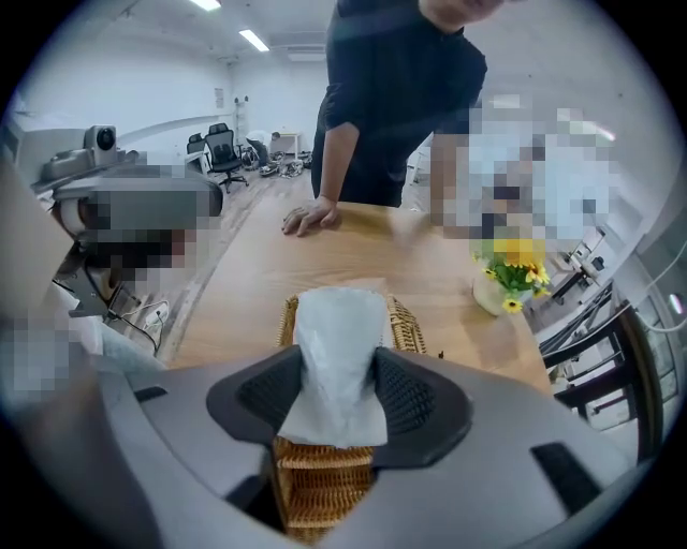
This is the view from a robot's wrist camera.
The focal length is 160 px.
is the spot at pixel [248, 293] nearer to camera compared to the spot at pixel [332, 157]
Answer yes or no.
yes
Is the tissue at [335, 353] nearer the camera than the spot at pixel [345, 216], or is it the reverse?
the tissue at [335, 353]
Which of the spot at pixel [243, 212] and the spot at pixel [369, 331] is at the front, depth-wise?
the spot at pixel [369, 331]
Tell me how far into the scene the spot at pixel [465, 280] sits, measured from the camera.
approx. 14.3 inches
